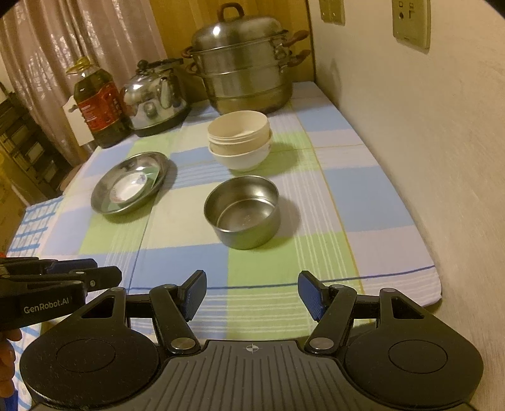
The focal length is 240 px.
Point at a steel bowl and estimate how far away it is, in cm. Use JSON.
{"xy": [240, 209], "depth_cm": 39.9}
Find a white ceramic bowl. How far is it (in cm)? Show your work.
Position in the image: (246, 162)
Edges: (216, 160), (268, 153)
Span in the image = sqrt((268 - 216)^2 + (160 - 153)^2) = 52 px
Real span ≈ 9.8 cm
Depth = focal length * real span / span in the image = 240 * 9.8 / 52 = 45.2 cm
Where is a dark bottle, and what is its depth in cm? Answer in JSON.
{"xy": [97, 97], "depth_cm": 58.6}
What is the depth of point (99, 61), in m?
1.210
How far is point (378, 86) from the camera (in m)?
0.344
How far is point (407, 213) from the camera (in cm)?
32.8
